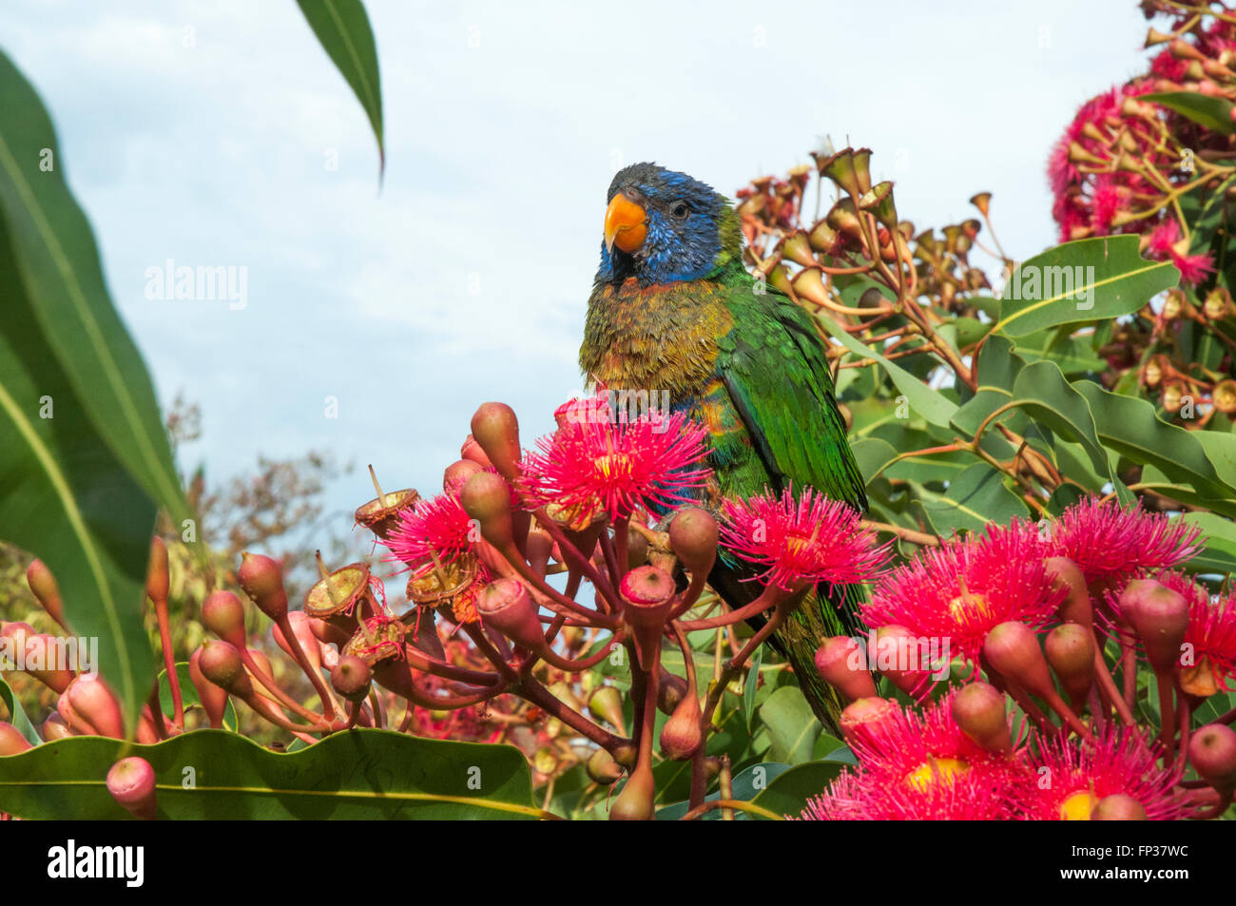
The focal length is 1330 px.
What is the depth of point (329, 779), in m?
0.40
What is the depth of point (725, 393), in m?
0.61
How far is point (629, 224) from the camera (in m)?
0.68
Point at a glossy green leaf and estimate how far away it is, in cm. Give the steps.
Pixel: (1082, 285)
Endpoints: (1000, 305), (1170, 263)
Apparent size = sqrt((1170 - 1000)^2 + (305 - 263)^2) = 175 px
Actual size ≈ 7.9 cm
Distance = focal length * actual size / apparent size = 1330 * 7.9 / 175 = 60.0 cm
